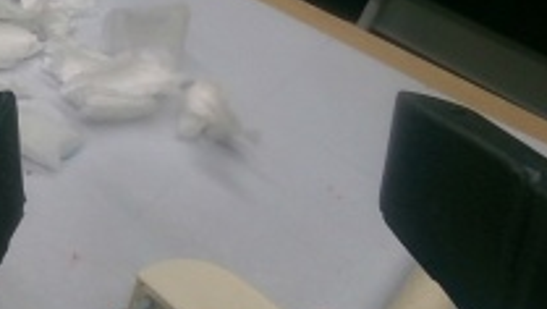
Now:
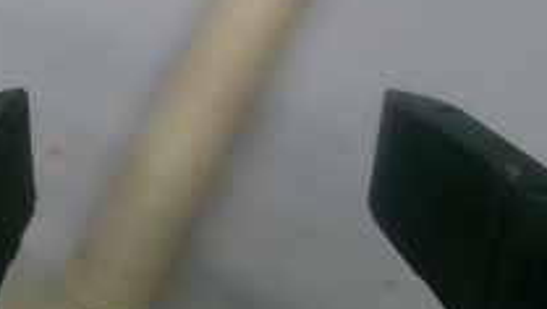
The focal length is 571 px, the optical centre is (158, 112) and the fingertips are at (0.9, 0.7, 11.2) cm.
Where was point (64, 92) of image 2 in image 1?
[325, 283]
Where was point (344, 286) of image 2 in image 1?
out of view
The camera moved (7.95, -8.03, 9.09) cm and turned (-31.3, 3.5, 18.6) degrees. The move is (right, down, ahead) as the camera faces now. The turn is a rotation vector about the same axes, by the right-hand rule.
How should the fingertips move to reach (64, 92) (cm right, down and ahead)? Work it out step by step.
Same point in image 1: (325, 283)
Lens distortion: small
With the camera's turn undone = (325, 283) rotated by (31.3, -3.5, -18.6) degrees = (284, -89)
Shift in x = 284 - 64 = 220 px
Pixels from centre = 284 - 158 = 126 px
Depth = (focal length * move right - pixels from centre * move ahead) / shift = (571 * 7.95 - 126 * 9.09) / 220 = (4539.45 - 1145.34) / 220 = 3394.11 / 220 = 15.4 cm
Right of the camera = (x - centre x) * depth / focal length = (64 - 158) * 15.4 / 571 = -2.5 cm
Down from the camera = (y - centre y) * depth / focal length = (92 - 112) * 15.4 / 571 = -0.5 cm
Offset = (right, down, depth) - fingertips = (-2.5, -0.5, 15.4) - (0.9, 0.7, 11.2) = (-3.4, -1.2, 4.2) cm
Between the fingers? no
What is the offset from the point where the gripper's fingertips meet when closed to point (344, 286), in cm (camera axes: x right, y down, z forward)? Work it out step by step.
Same point in image 1: out of view, so can't triangulate
Depth: about 13.8 cm
Right of the camera = (x - centre x) * depth / focal length = (344 - 158) * 13.8 / 571 = 4.5 cm
Down from the camera = (y - centre y) * depth / focal length = (286 - 112) * 13.8 / 571 = 4.2 cm
Offset = (right, down, depth) - fingertips = (4.5, 4.2, 13.8) - (0.9, 0.7, 11.2) = (3.6, 3.5, 2.6) cm
Between the fingers? no
